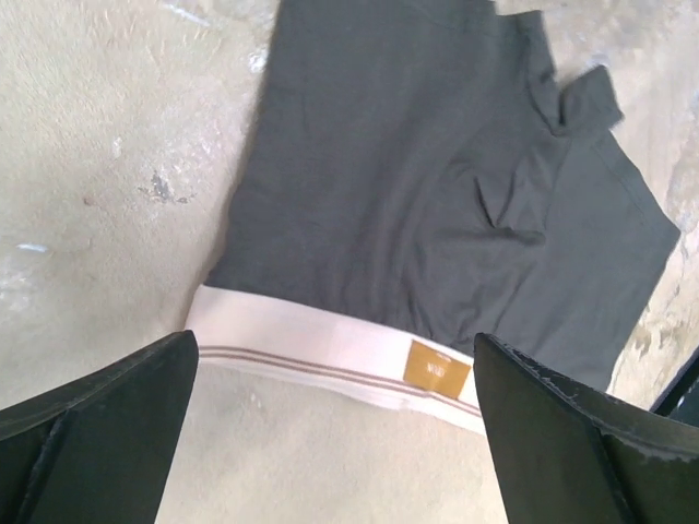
Q: I need to know whether the grey fabric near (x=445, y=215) is less than 80 mm from the hand's fingertips. Reply YES or NO.
A: NO
